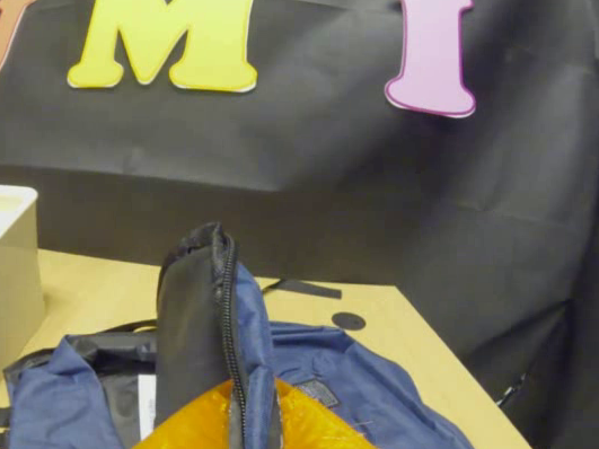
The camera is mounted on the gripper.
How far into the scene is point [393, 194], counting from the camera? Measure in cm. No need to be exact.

It's roughly 62 cm from the lens.

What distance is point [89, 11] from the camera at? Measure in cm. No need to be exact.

51 cm.

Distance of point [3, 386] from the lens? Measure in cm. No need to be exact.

26 cm, roughly.

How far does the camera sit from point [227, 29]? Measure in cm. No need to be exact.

Roughly 54 cm.

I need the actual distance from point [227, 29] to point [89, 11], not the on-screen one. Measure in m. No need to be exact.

Best guess: 0.28 m.

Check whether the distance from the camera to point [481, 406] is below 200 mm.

no

